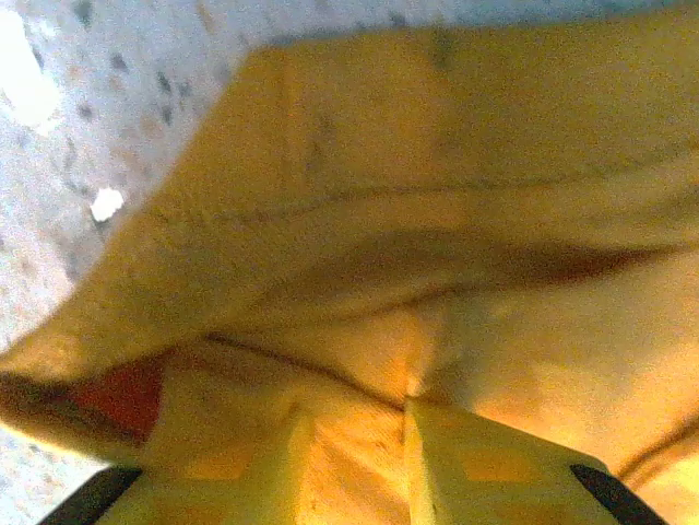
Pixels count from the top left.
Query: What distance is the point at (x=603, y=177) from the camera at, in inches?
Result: 2.7 inches
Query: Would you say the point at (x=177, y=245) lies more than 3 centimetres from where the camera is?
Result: yes
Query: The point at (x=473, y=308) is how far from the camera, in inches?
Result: 3.1 inches
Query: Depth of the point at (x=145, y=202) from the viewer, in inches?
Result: 2.4 inches
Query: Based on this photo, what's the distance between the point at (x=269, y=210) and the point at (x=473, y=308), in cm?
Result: 4.2 centimetres
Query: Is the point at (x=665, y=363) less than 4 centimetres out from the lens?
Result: no
